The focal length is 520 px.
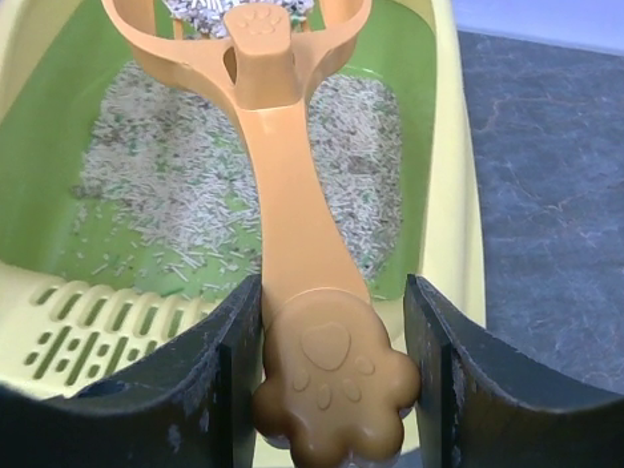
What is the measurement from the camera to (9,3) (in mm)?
272

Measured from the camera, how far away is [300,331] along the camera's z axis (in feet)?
0.391

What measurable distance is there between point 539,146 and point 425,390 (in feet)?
1.244

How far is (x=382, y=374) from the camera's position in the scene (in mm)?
114

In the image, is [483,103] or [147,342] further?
[483,103]

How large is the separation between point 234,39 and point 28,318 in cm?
15.9

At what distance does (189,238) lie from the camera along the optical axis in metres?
0.359

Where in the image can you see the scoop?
[286,173]

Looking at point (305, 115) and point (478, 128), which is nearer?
point (305, 115)

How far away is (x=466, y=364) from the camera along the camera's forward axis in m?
0.086

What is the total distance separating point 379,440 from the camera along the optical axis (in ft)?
0.353

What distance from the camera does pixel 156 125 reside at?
1.340 feet

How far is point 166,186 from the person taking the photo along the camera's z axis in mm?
381

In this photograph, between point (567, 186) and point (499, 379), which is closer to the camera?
point (499, 379)

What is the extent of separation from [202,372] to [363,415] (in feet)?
0.134

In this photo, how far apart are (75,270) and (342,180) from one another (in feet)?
0.633

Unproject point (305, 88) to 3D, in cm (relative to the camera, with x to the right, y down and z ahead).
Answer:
(-0.2, -4.7, 16.8)

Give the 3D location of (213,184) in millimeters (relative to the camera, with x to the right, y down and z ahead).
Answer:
(-71, -37, 385)
